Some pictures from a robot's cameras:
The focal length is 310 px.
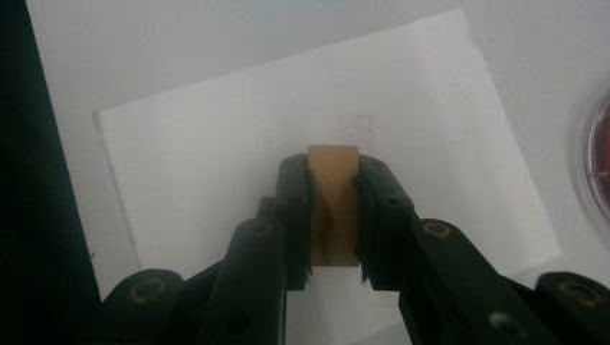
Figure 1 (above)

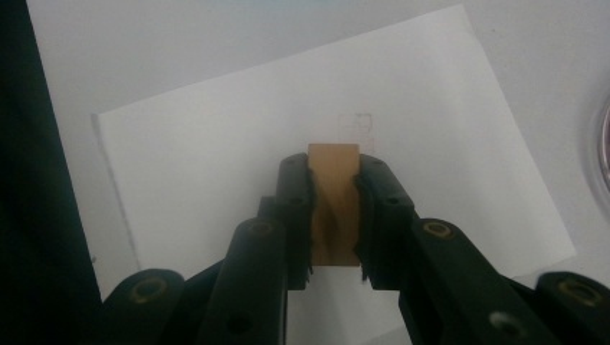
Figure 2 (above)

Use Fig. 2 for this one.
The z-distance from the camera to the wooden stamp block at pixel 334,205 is 0.090 metres.
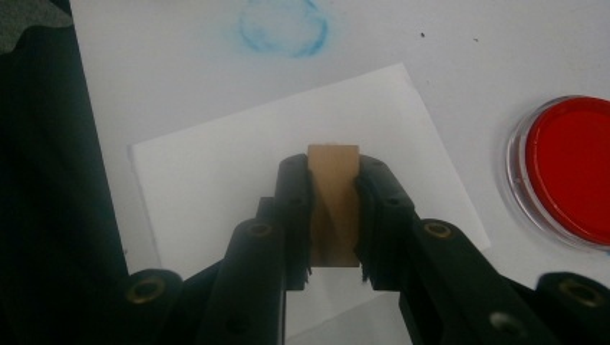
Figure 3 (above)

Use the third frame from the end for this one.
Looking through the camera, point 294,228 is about 0.076 metres away.
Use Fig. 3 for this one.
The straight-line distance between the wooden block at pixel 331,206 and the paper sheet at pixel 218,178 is 0.074 metres.
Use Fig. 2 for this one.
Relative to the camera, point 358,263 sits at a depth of 0.093 metres.
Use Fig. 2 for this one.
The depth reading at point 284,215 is 0.075 metres.
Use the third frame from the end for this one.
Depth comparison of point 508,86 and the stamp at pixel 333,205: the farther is point 508,86.
